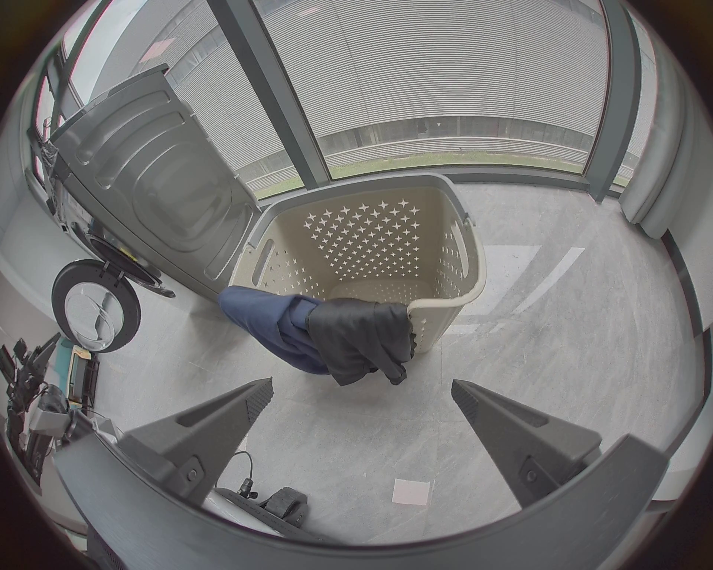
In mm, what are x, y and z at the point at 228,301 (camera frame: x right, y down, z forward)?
(-198, 26, 262)

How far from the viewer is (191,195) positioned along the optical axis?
15.31 inches

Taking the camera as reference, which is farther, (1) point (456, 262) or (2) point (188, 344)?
(2) point (188, 344)

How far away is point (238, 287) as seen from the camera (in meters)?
0.291

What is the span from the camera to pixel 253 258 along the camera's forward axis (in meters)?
0.346

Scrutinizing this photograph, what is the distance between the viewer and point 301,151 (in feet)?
2.230

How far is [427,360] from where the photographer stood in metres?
0.472

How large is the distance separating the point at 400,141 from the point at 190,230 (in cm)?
87.8

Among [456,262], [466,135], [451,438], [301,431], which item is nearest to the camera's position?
[456,262]

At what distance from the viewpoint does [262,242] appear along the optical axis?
0.371 metres

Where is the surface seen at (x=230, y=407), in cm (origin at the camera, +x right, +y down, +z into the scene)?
(-5.2, 5.1, 6.2)

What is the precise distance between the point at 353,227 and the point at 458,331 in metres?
0.390

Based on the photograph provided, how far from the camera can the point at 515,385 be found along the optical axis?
369mm

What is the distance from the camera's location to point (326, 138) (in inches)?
29.60

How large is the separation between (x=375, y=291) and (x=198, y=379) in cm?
83.6

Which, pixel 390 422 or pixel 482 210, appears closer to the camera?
pixel 390 422

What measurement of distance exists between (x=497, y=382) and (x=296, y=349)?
48.8 cm

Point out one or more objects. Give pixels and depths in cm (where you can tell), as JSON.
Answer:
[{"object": "black garment", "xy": [359, 337], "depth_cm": 23.7}, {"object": "small white square", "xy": [411, 491]}]
